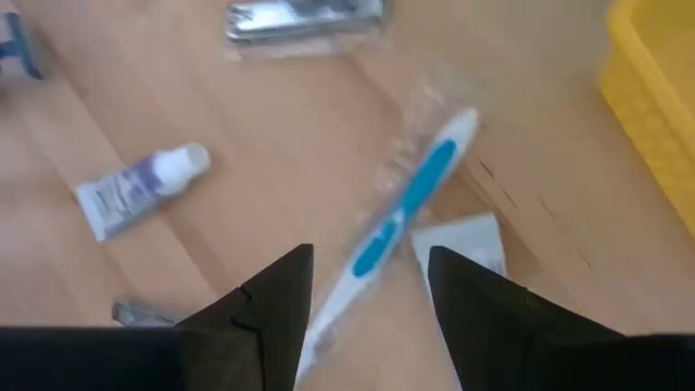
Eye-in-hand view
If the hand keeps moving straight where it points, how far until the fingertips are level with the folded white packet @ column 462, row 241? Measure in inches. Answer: ~1.6 inches.
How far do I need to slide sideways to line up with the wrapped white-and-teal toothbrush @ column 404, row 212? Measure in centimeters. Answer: 1.6 centimeters to the right.
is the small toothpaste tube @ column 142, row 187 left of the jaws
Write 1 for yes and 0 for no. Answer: 1
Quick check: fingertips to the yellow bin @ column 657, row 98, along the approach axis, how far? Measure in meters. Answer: ~0.009 meters.
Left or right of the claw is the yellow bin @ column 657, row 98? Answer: Right.
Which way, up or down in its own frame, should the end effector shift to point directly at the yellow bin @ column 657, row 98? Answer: Up.
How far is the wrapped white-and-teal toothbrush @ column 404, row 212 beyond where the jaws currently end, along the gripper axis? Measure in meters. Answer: ~0.048 meters.
